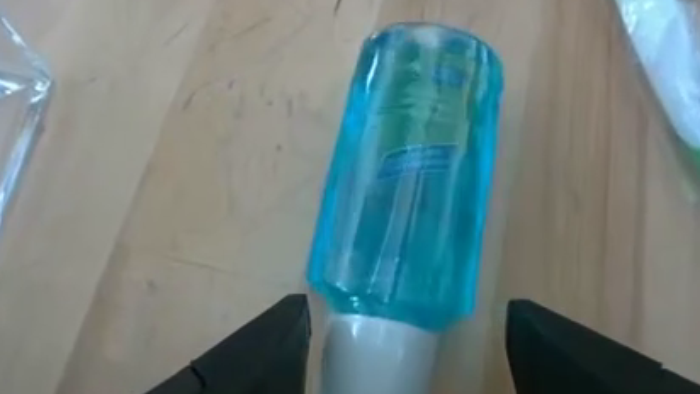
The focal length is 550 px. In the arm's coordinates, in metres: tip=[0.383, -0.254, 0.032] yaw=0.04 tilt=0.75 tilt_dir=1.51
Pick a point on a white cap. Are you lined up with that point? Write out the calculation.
White cap: at (371, 372)
Spot straight below the gripper: (408, 320)
Error right in the picture ≈ -0.008 m
Error up in the picture ≈ -0.010 m
Picture right, in the arm's axes = (cos(yaw), sin(yaw)) = (cos(0.04), sin(0.04)) = (0.999, 0.040)
Picture up, in the arm's axes = (-sin(yaw), cos(yaw)) = (-0.040, 0.999)
Move = error right · picture right + error up · picture up = -0.008 · (0.999, 0.040) + (-0.010) · (-0.040, 0.999) = (-0.008, -0.010) m
Goal = tip + move = (0.383, -0.254) + (-0.008, -0.010) = (0.375, -0.264) m
Distance to move = √((-0.008)² + (-0.010)²) = 0.013 m
Lined up (within 0.02 m)? 0.013 < 0.02, so yes
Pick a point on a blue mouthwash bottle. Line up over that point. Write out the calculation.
Blue mouthwash bottle: at (403, 168)
Spot straight below the gripper: (408, 320)
Error right in the picture ≈ -0.002 m
Error up in the picture ≈ 0.030 m
Picture right, in the arm's axes = (cos(yaw), sin(yaw)) = (cos(0.04), sin(0.04)) = (0.999, 0.040)
Picture up, in the arm's axes = (-sin(yaw), cos(yaw)) = (-0.040, 0.999)
Move = error right · picture right + error up · picture up = -0.002 · (0.999, 0.040) + 0.030 · (-0.040, 0.999) = (-0.003, 0.030) m
Goal = tip + move = (0.383, -0.254) + (-0.003, 0.030) = (0.380, -0.224) m
Distance to move = √((-0.003)² + 0.030²) = 0.030 m
Lined up already (within 0.02 m)? 0.030 ≥ 0.02, so no
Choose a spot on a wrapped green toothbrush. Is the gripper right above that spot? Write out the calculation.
Wrapped green toothbrush: at (668, 67)
Spot straight below the gripper: (408, 320)
Error right in the picture ≈ 0.067 m
Error up in the picture ≈ 0.063 m
Picture right, in the arm's axes = (cos(yaw), sin(yaw)) = (cos(0.04), sin(0.04)) = (0.999, 0.040)
Picture up, in the arm's axes = (-sin(yaw), cos(yaw)) = (-0.040, 0.999)
Move = error right · picture right + error up · picture up = 0.067 · (0.999, 0.040) + 0.063 · (-0.040, 0.999) = (0.064, 0.066) m
Goal = tip + move = (0.383, -0.254) + (0.064, 0.066) = (0.447, -0.188) m
Distance to move = √(0.064² + 0.066²) = 0.092 m
Lined up (within 0.02 m)? 0.092 ≥ 0.02, so no
